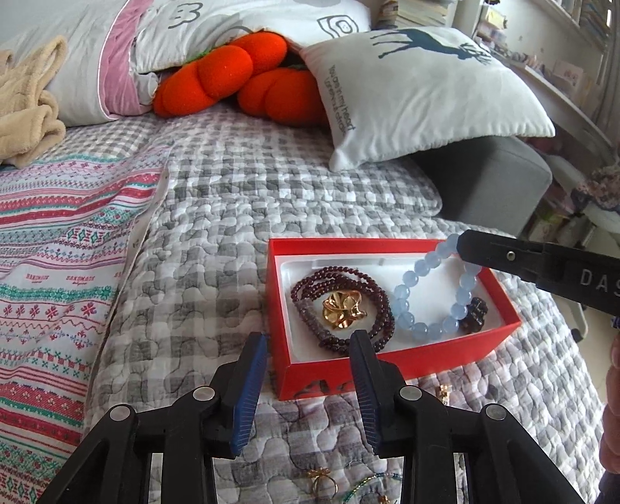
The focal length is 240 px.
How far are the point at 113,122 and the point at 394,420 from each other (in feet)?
2.69

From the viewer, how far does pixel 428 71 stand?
0.35 m

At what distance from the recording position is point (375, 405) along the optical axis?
0.07 metres

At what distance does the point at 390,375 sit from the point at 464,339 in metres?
0.10

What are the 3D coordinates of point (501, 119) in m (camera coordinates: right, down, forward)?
(0.293, -0.218, 0.330)

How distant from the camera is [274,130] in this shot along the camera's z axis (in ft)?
1.73

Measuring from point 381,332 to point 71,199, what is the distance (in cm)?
46.9

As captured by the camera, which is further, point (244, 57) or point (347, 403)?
point (244, 57)

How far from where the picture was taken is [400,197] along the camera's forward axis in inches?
16.35

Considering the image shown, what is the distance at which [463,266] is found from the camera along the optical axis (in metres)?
0.23

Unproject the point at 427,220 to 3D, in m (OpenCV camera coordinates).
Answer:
(0.157, -0.055, 0.361)

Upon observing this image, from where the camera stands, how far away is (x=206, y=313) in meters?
0.20

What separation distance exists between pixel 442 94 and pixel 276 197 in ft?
0.97

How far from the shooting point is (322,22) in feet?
1.86

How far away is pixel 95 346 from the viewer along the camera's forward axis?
0.20 meters

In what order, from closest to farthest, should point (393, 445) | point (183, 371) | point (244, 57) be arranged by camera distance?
point (393, 445)
point (183, 371)
point (244, 57)

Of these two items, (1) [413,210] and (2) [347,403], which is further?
(1) [413,210]
